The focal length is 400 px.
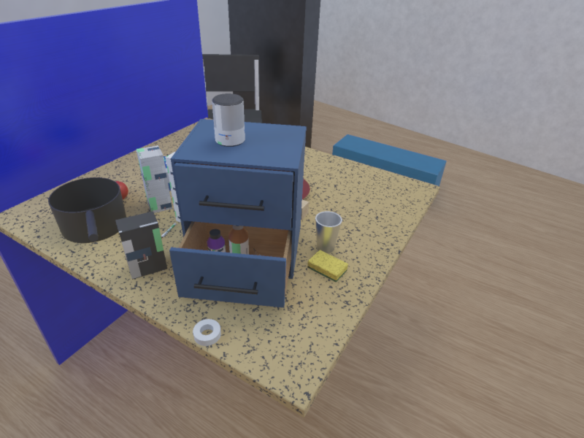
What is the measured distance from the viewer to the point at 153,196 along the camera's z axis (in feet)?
4.28

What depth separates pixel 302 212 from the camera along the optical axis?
4.335ft

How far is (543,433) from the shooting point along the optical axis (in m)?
1.57

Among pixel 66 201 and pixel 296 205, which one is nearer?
pixel 296 205

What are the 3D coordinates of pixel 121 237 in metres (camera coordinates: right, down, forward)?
(-0.428, 0.047, 1.003)

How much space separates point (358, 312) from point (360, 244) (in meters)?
0.28

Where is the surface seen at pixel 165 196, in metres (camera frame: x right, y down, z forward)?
(-0.420, -0.076, 1.325)

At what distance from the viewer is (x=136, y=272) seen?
1.08 metres

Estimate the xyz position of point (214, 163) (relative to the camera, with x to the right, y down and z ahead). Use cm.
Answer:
(-17.9, -12.7, 92.1)

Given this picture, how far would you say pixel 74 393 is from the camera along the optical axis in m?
1.64

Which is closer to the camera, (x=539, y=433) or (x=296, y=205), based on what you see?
(x=296, y=205)

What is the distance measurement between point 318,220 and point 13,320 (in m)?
1.67

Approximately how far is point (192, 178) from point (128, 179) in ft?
2.28

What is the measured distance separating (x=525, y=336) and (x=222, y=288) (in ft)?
5.55

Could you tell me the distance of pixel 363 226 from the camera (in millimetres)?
1318

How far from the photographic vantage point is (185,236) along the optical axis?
1027 mm

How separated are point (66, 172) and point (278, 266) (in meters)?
1.00

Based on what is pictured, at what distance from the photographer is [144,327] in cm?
191.5

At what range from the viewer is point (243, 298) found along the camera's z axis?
1009mm

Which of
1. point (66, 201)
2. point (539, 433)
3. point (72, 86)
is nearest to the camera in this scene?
point (66, 201)

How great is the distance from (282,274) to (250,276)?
0.259ft

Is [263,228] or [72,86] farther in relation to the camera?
[72,86]

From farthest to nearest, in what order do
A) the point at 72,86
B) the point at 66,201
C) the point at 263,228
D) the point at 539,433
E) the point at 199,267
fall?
the point at 539,433, the point at 72,86, the point at 66,201, the point at 263,228, the point at 199,267
